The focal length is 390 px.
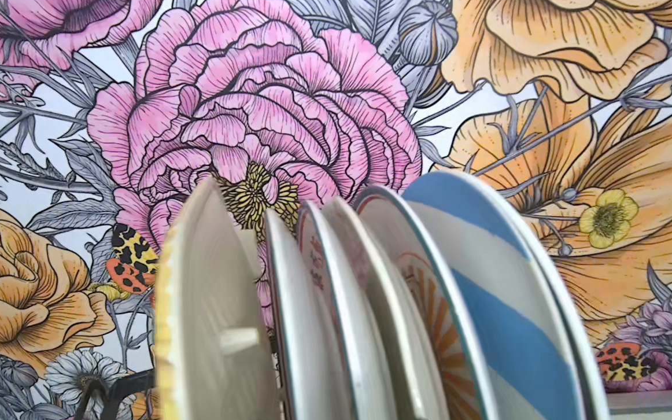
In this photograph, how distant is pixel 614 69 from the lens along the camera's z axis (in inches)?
13.98

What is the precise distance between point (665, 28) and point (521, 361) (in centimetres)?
34.5

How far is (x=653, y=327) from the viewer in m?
0.48

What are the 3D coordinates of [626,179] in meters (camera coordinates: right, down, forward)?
(0.298, -0.029, 0.397)

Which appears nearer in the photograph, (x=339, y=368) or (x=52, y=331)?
(x=339, y=368)

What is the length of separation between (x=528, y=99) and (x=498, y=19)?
75mm

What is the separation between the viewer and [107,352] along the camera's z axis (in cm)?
52.6

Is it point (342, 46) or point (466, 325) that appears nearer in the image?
point (466, 325)

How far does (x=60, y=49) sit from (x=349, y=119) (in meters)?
0.27

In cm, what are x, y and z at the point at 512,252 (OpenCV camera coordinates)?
(7.3, 1.7, 16.2)

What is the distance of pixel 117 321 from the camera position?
503 mm

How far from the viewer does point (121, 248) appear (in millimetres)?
455

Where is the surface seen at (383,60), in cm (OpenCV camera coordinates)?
(4.4, -12.7, 36.0)

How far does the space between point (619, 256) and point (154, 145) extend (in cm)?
51.9

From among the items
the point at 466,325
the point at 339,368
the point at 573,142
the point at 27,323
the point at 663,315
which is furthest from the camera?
the point at 27,323

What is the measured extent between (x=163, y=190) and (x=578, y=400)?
0.40 metres

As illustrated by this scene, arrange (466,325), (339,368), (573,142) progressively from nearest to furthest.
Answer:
(339,368)
(466,325)
(573,142)

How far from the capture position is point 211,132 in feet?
1.29

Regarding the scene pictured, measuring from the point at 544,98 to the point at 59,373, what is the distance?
691 mm

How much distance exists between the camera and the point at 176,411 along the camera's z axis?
8.4 centimetres

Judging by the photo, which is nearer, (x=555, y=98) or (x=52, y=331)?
(x=555, y=98)

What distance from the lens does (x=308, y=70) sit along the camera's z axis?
36.6 cm

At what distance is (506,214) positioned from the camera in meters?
0.17
